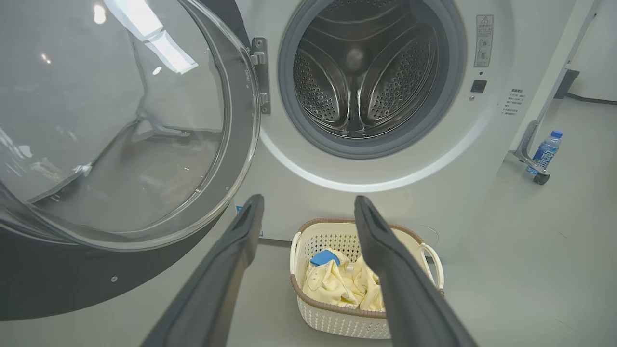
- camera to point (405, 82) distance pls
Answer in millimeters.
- Point (405, 82) sits about 455 millimeters away.
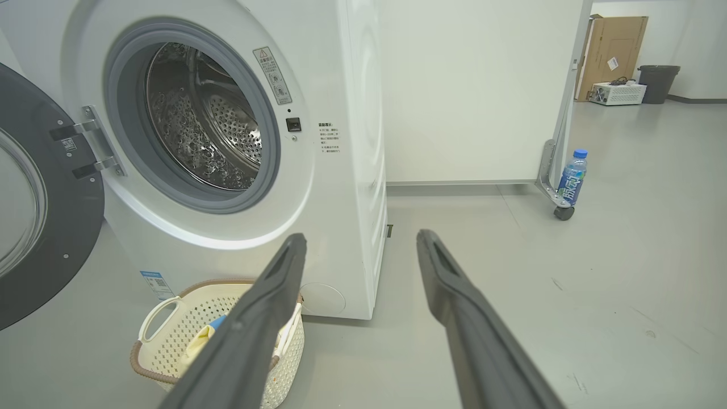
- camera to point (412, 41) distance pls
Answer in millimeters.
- Point (412, 41) sits about 887 millimeters away.
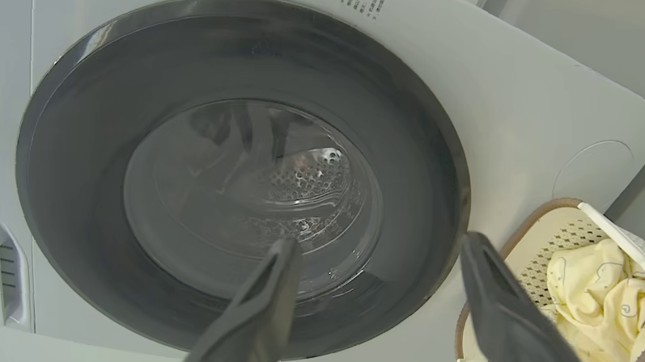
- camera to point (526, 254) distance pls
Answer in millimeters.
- Point (526, 254) sits about 495 millimeters away.
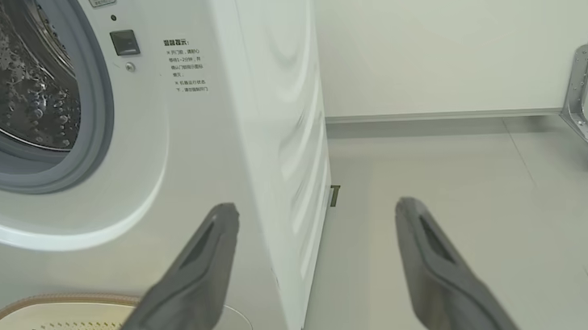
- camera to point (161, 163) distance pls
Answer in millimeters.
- Point (161, 163) sits about 420 millimeters away.
